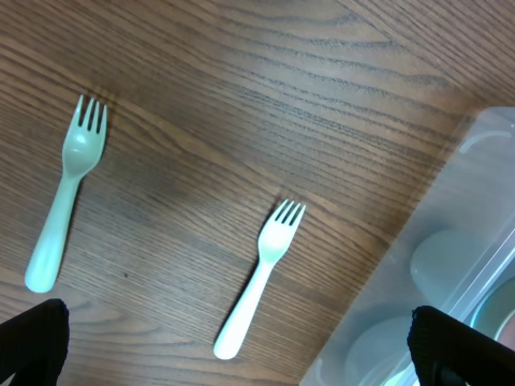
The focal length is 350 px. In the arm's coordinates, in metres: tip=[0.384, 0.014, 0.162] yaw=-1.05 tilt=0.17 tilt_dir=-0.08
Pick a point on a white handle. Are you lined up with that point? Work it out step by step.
White handle: at (45, 258)
Going straight down, the gripper lands at: (218, 168)
Offset right in the picture: about -0.130 m
Offset up in the picture: about -0.065 m
Picture right, in the arm's axes = (cos(yaw), sin(yaw)) = (cos(-1.05), sin(-1.05)) = (0.498, -0.867)
Picture up, in the arm's axes = (-sin(yaw), cos(yaw)) = (0.867, 0.498)
Move = offset right * picture right + offset up * picture up = -0.130 * (0.498, -0.867) + (-0.065) * (0.867, 0.498) = (-0.121, 0.080) m
Target = tip + move = (0.384, 0.014) + (-0.121, 0.080) = (0.263, 0.094) m
Length of the move = sqrt((-0.121)^2 + 0.080^2) = 0.145 m
Lined up (within 0.02 m)? 0.145 >= 0.02, so no
